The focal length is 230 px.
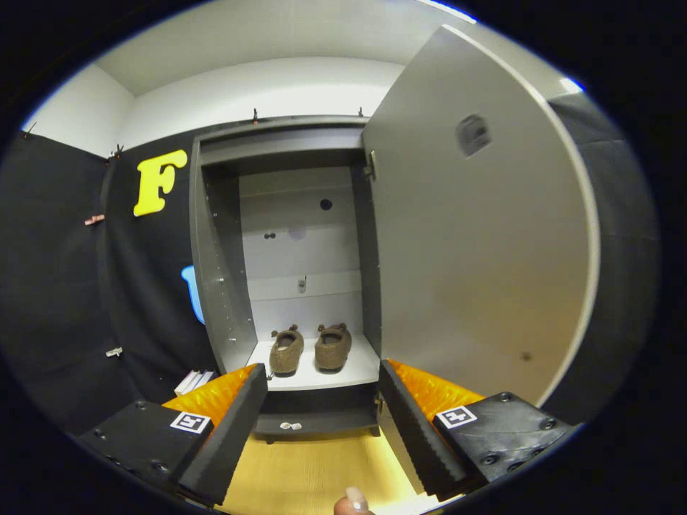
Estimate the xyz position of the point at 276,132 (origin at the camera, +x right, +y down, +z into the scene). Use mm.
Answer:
(-126, -288, 393)

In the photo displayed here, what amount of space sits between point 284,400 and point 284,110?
52.27 inches

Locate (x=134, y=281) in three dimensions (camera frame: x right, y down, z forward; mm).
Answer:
(-784, 94, 619)

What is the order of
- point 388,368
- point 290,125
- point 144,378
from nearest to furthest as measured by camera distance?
point 388,368
point 290,125
point 144,378

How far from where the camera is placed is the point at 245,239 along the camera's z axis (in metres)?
0.674

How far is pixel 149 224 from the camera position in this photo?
0.649 metres

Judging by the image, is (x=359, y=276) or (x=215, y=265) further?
(x=359, y=276)

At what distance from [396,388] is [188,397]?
0.348 feet

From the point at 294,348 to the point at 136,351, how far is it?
775mm

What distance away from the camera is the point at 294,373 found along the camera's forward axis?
1.551 feet

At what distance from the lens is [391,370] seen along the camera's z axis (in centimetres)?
12.2

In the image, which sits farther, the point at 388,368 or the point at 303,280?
the point at 303,280

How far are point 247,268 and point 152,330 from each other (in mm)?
526

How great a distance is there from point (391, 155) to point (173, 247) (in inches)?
30.48

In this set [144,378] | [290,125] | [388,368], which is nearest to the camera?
[388,368]

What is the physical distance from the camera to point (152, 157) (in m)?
0.626

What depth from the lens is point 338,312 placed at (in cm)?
72.0

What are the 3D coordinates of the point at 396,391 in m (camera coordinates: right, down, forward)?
(0.029, 0.078, 0.100)

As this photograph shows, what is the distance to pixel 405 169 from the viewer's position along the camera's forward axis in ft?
1.011

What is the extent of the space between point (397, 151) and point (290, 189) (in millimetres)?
447

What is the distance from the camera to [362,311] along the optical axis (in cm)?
72.0

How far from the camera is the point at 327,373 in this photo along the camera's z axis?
47.3cm

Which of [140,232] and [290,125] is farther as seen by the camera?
[140,232]
